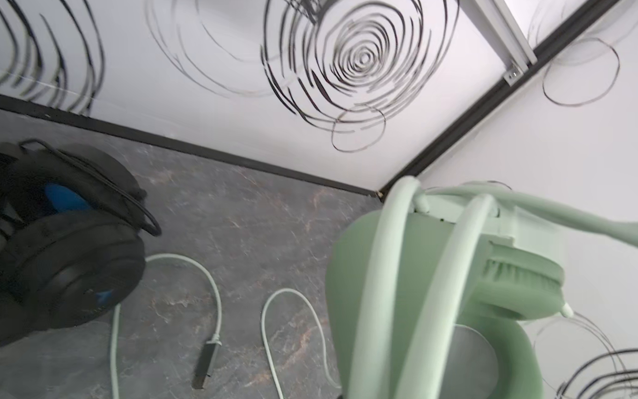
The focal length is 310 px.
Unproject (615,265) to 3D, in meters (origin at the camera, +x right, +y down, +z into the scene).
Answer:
(0.502, 0.102, 0.452)

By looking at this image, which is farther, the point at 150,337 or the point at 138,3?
the point at 138,3

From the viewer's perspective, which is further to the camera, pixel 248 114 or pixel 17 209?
pixel 248 114

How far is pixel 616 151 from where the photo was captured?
1.574 feet

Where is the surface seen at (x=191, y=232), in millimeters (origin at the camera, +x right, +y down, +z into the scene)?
(-166, 44, 437)

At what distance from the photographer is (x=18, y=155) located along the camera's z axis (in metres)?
0.33

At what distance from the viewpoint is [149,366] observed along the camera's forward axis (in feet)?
1.05

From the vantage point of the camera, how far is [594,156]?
1.646ft

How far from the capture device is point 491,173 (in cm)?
64.2

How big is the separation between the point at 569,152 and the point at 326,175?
1.607ft

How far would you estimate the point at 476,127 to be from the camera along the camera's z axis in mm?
683

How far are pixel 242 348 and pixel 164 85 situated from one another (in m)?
0.35

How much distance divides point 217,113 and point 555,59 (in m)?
0.64

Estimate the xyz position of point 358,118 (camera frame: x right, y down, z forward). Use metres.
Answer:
(0.083, -0.147, 0.623)

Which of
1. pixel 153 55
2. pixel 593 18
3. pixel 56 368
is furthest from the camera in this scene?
pixel 593 18

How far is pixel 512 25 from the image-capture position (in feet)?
1.66

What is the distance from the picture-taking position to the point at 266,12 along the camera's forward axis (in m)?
0.44

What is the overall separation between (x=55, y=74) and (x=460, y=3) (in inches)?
21.98

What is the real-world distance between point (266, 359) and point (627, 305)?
22.58 inches

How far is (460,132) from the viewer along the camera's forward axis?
0.69 meters

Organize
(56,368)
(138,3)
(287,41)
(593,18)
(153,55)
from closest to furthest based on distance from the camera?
(56,368), (138,3), (153,55), (287,41), (593,18)

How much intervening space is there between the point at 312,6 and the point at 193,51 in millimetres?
168
